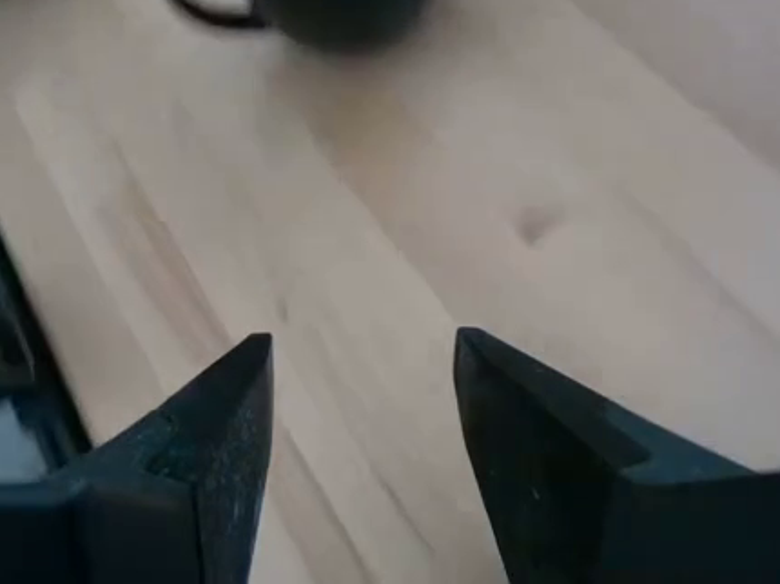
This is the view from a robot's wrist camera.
<question>If the robot grabbed at the view's centre and missed the handle at x=229, y=19, which way should the next attempt move, left or right?</question>
<answer>Left</answer>
<question>To put the handle at x=229, y=19 dead centre, is aiming the camera a bit more to the left the correct fix?</question>
<answer>Yes</answer>
